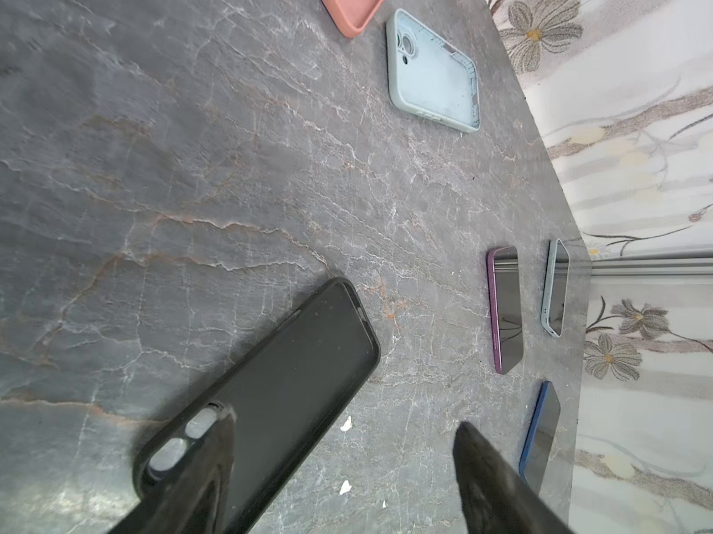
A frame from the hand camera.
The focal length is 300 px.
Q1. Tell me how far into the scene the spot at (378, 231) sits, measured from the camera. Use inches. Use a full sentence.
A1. The range from the camera to the spot at (378, 231) is 9.7 in.

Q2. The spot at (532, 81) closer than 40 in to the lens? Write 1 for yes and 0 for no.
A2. 1

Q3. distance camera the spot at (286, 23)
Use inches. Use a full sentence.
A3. The image puts the spot at (286, 23) at a depth of 7.5 in.

